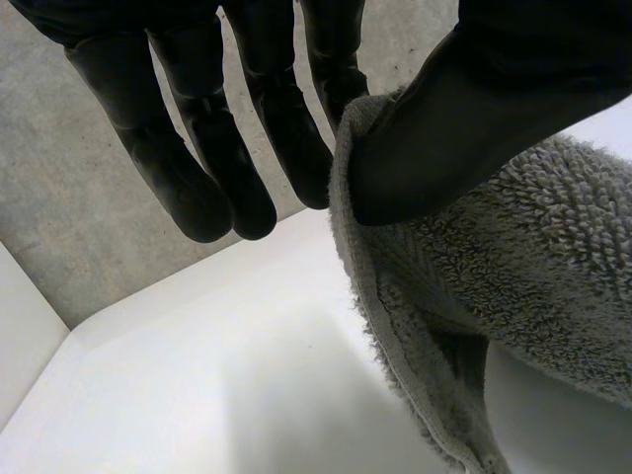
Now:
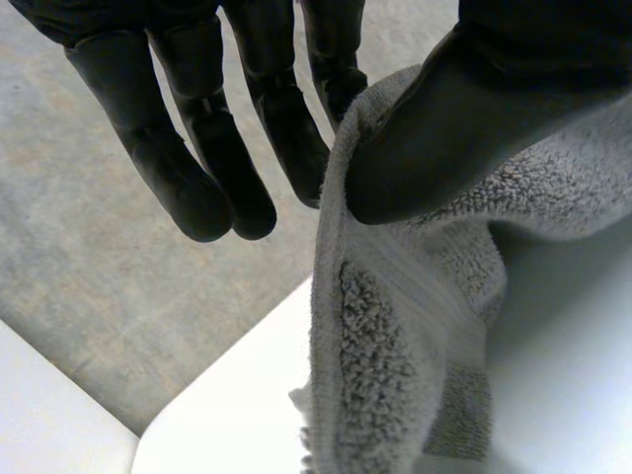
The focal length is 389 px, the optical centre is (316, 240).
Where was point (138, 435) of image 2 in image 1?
[70, 328]
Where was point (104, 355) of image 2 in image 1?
[52, 243]
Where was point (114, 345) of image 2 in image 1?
[65, 235]
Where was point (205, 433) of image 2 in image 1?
[130, 339]
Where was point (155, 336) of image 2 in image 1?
[109, 238]
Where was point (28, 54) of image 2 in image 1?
out of view
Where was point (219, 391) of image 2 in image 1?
[156, 305]
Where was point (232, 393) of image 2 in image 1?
[167, 310]
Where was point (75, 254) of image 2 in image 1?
[44, 133]
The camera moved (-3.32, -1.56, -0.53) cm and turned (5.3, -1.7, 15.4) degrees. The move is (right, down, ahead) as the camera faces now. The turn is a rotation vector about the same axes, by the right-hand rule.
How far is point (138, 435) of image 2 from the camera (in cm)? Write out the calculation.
In image 1: (70, 328)
Lens distortion: small
Without the rotation = (70, 328) rotated by (-5.3, 1.7, -15.4) degrees = (115, 427)
Parallax in x = 115 - 138 = -23 px
Pixels from centre = 115 - 316 = -201 px
Depth = (focal length * move right - pixels from centre * move ahead) / parallax = (389 * (-3.32) - (-201) * (-0.53)) / (-23) = (-1291.48 - 106.53) / (-23) = -1398.01 / (-23) = 60.8 cm
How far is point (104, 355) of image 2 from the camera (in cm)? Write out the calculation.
In image 1: (52, 243)
Lens distortion: small
Without the rotation = (52, 243) rotated by (-5.3, 1.7, -15.4) degrees = (80, 347)
Parallax in x = 80 - 104 = -24 px
Pixels from centre = 80 - 316 = -236 px
Depth = (focal length * move right - pixels from centre * move ahead) / parallax = (389 * (-3.32) - (-236) * (-0.53)) / (-24) = (-1291.48 - 125.08) / (-24) = -1416.56 / (-24) = 59.0 cm
